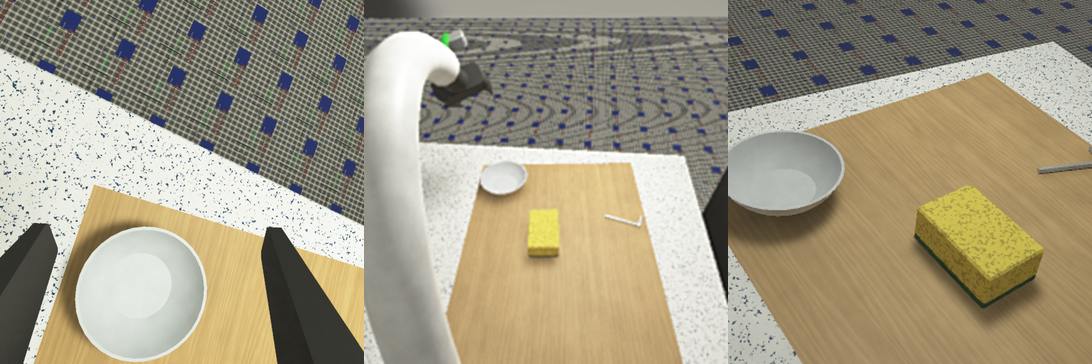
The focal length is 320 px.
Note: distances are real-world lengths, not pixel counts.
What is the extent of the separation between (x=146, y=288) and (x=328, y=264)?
0.750ft

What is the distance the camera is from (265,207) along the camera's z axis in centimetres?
38.3

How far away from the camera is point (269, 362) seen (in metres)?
0.370

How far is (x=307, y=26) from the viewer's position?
1521mm

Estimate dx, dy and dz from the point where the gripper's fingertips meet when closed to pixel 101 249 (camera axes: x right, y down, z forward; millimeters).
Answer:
(-67, 44, 189)

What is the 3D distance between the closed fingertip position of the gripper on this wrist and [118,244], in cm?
21.7

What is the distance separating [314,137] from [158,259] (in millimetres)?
1344

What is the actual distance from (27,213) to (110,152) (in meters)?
0.102

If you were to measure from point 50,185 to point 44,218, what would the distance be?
0.109ft

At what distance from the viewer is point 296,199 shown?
395mm

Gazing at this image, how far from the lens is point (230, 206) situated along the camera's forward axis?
372 mm

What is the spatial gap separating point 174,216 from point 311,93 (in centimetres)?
137.5

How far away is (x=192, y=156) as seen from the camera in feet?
1.194

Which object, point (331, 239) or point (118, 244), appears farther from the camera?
point (331, 239)

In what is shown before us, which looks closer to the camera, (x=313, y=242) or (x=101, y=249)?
(x=101, y=249)

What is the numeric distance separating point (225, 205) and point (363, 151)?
1453mm

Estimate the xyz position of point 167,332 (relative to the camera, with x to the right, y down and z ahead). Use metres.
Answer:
(-0.014, 0.151, 0.322)

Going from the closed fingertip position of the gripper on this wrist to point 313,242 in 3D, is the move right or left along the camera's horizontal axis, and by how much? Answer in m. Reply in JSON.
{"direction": "right", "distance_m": 0.169}

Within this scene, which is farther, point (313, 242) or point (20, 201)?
point (313, 242)

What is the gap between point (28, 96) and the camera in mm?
323

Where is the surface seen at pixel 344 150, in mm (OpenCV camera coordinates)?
(766, -152, 1526)

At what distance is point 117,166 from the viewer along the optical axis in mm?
341

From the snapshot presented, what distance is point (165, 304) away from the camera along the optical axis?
339 millimetres

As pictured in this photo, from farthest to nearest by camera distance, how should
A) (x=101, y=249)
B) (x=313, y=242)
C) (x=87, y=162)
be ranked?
(x=313, y=242) → (x=87, y=162) → (x=101, y=249)

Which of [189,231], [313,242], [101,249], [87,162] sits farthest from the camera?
[313,242]

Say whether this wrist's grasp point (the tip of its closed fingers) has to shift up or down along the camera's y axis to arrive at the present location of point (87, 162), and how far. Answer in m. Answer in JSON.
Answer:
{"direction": "up", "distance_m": 0.039}

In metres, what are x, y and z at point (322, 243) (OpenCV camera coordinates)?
(0.173, 0.076, 0.400)
